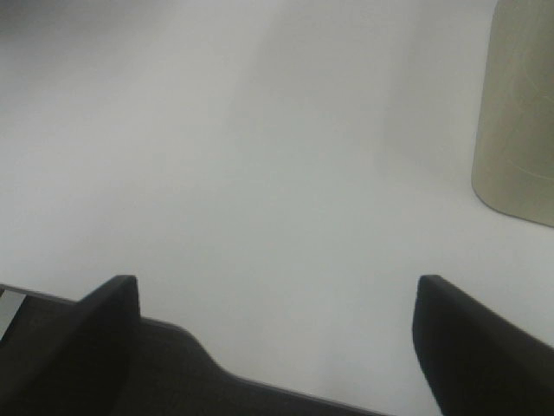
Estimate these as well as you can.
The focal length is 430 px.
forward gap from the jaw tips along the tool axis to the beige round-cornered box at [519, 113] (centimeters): 20
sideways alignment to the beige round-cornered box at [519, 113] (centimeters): right: 17
